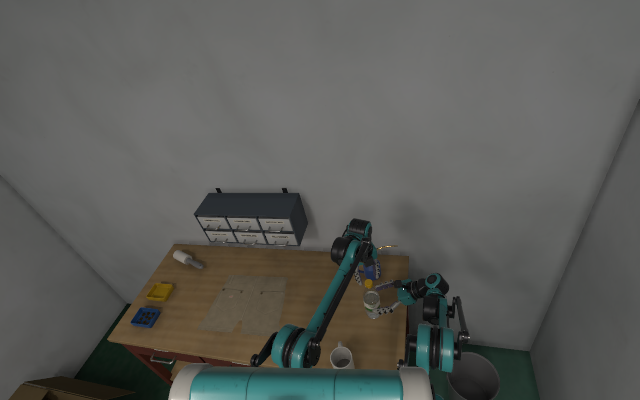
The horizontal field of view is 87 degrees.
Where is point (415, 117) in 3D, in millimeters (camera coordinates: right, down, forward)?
(325, -280, 1152)

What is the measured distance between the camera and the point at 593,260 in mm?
1217

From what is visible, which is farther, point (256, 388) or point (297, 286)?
point (297, 286)

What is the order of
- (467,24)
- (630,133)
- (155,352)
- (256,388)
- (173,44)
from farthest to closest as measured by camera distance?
(155,352) > (173,44) > (630,133) > (467,24) > (256,388)

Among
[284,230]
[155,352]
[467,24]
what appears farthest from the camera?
[155,352]

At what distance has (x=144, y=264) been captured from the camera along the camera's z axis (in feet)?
7.472

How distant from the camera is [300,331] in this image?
2.730 ft

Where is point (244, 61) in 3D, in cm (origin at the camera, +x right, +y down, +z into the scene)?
(-25.7, -47.2, 115.5)

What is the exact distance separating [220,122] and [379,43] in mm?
682

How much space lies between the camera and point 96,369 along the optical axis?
2380 mm

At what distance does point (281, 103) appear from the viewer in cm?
123.1

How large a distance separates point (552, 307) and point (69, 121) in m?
2.393

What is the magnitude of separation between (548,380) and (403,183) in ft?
4.118

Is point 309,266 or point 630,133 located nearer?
point 630,133

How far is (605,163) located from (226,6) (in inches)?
51.84

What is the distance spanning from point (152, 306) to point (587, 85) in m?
1.947

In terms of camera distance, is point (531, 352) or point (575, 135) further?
point (531, 352)

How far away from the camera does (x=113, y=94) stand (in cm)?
137.5

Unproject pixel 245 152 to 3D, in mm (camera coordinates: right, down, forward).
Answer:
(-313, -200, 1424)

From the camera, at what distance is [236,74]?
119.4 cm

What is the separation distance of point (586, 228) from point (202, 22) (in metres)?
1.549

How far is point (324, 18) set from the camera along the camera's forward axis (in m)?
1.008

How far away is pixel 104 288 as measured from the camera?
101.85 inches
